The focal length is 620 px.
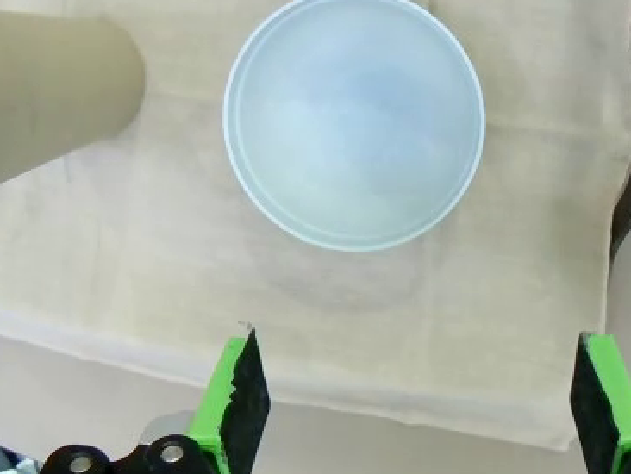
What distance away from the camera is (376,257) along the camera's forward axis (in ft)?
1.082

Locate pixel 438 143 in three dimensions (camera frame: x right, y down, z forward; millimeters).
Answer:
(59, -45, 299)

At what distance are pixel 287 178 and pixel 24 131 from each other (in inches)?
4.79

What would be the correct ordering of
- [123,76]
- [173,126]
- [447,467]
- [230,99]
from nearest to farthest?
[230,99] < [123,76] < [173,126] < [447,467]

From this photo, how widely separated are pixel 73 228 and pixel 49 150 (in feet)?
0.383

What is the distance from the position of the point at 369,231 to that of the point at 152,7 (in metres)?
0.169

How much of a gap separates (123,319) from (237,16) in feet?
0.619

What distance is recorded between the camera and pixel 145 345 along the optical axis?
366mm

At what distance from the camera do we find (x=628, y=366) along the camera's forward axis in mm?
327

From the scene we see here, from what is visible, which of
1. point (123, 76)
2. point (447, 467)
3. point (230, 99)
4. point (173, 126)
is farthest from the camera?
point (447, 467)

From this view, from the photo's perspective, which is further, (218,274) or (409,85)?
(218,274)

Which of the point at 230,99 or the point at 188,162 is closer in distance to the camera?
the point at 230,99

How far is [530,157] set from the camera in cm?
29.5

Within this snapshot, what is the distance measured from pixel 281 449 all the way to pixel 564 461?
7.11 inches

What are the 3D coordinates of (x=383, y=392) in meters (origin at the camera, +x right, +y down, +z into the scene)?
(0.036, 0.086, 0.340)

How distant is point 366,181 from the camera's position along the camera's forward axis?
31.0 centimetres

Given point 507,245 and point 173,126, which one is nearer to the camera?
point 507,245

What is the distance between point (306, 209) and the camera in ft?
0.955

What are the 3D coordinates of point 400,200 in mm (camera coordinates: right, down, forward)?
(42, -18, 307)

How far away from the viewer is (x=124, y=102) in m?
0.317

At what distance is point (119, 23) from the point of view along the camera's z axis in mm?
326

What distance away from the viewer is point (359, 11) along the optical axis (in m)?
0.261
